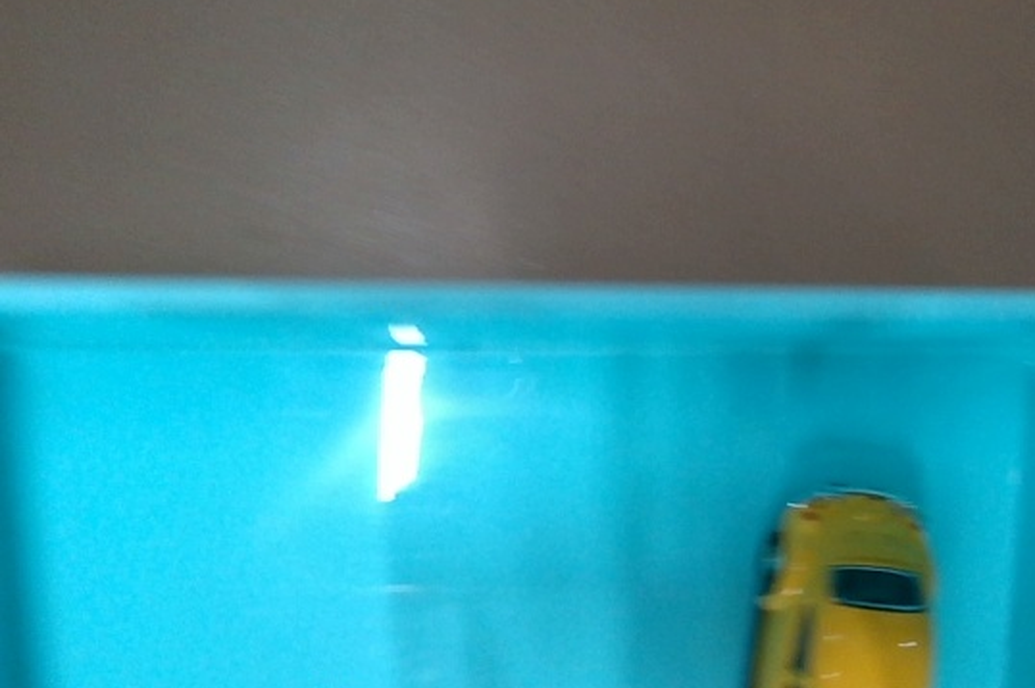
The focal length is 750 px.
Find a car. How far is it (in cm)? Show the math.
Pixel: (847, 658)
Opposite edges: (754, 657), (932, 687)
Size in the image = √((932 - 754)² + (687 - 657)²) = 181 px
Physical size ≈ 4.7 cm
Depth = focal length × physical size / size in the image = 750 × 4.7 / 181 = 19.5 cm
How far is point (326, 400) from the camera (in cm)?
20.5
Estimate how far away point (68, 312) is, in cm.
15.0
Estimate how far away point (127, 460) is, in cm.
20.2
